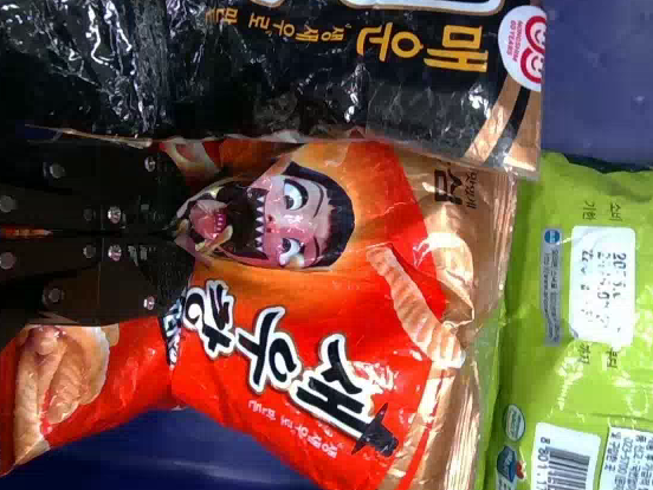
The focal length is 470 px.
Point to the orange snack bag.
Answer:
(323, 350)

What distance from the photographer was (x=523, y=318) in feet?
0.575

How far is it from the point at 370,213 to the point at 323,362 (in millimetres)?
46

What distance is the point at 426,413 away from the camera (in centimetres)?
12.9

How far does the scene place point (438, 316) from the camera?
129 millimetres

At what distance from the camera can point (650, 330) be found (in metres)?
0.154

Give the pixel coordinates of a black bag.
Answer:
[263, 66]

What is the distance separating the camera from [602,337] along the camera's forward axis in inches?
6.24

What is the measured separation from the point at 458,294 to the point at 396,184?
0.036 metres

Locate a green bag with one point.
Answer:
[619, 304]

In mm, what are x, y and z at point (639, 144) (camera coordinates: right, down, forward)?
(132, -42, 187)

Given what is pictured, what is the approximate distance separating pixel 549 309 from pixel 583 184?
4.9 centimetres

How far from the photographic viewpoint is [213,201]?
14.5 cm

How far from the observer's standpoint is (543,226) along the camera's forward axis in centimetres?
17.1

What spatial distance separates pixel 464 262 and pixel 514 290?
6.0 centimetres

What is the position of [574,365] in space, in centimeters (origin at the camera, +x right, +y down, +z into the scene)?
(8.8, 4.3, 16.2)

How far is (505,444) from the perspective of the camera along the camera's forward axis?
0.176 meters
